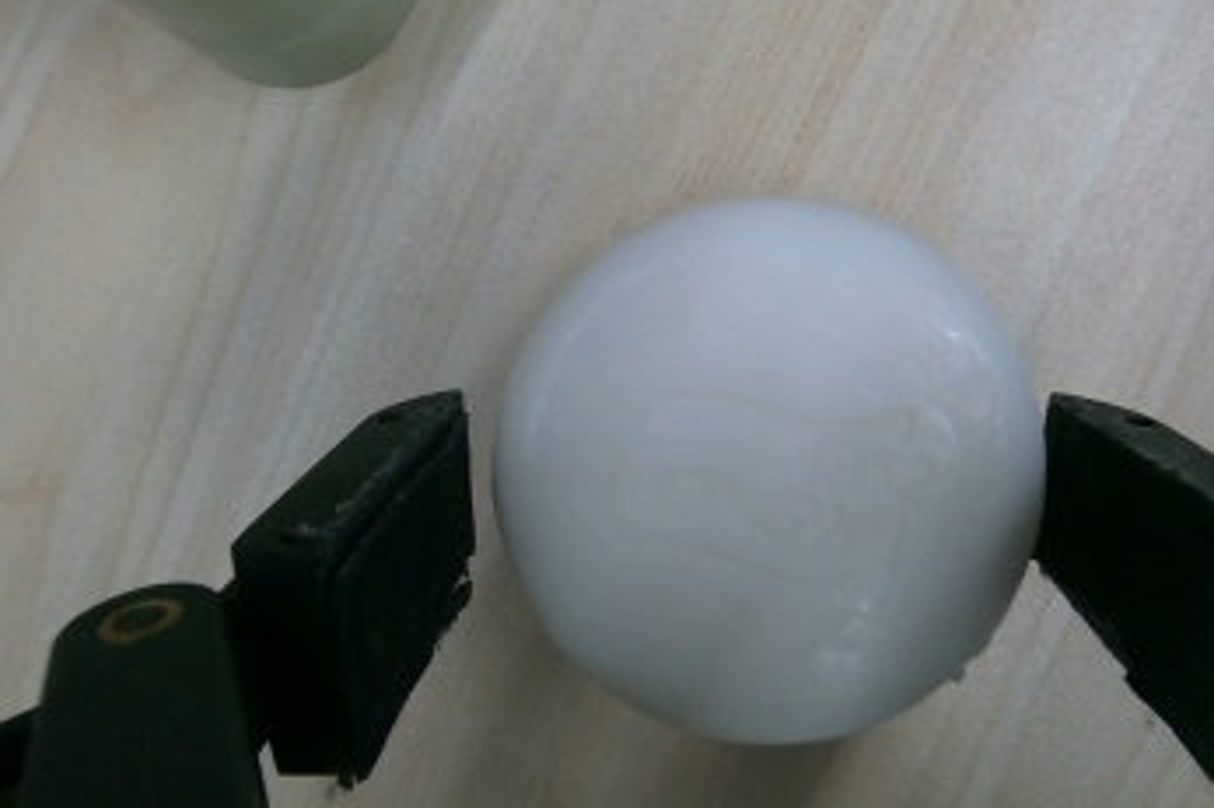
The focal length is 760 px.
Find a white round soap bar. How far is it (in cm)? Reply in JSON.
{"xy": [771, 452], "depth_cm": 7.4}
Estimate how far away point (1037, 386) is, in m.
0.12
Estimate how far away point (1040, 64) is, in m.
0.12
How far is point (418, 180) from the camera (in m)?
0.12
